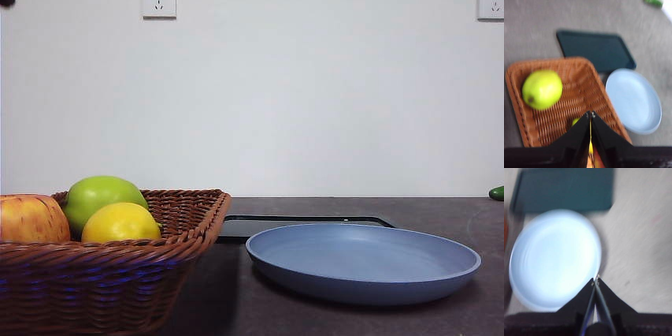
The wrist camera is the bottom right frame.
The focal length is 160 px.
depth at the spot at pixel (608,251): 0.30 metres
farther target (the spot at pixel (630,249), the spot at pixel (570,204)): the spot at pixel (570,204)
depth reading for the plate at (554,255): 0.34 metres
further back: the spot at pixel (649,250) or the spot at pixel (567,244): the spot at pixel (567,244)
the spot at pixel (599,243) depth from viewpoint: 0.31 metres
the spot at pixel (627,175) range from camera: 0.32 metres
